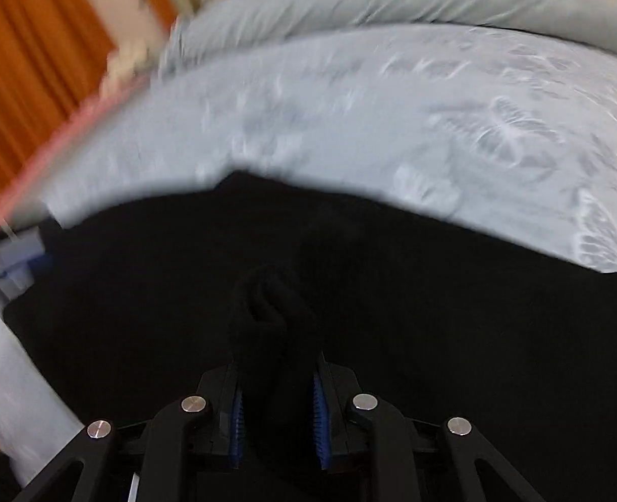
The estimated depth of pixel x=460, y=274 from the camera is 154 millimetres.
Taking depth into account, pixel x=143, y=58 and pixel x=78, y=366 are 2325 millimetres apart.
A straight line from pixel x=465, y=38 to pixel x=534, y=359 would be 631 millimetres long.
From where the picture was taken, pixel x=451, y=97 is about 304 millimetres away.
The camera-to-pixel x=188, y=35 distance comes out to 886 millimetres.
